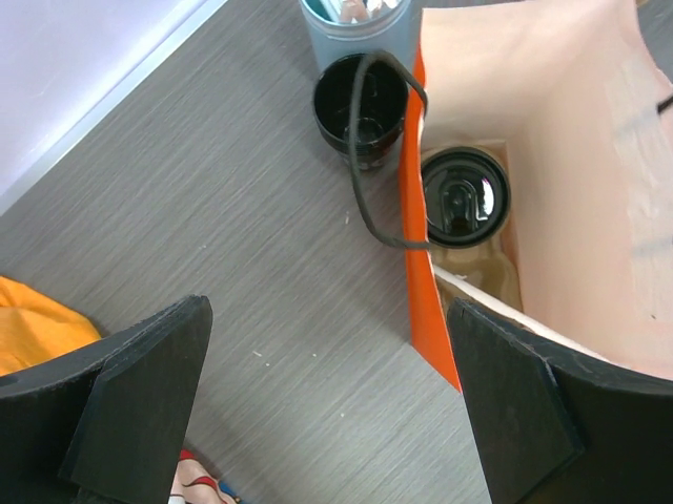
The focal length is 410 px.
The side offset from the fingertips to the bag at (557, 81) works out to 16.4 centimetres right.
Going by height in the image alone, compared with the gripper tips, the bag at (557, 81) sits higher.
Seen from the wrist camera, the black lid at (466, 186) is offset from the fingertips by 11.4 centimetres right.
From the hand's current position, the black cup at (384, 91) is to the right.
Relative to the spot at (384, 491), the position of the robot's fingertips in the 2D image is higher.
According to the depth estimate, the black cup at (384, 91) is 41.3 centimetres from the camera.
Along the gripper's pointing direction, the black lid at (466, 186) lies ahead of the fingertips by 18.6 centimetres.
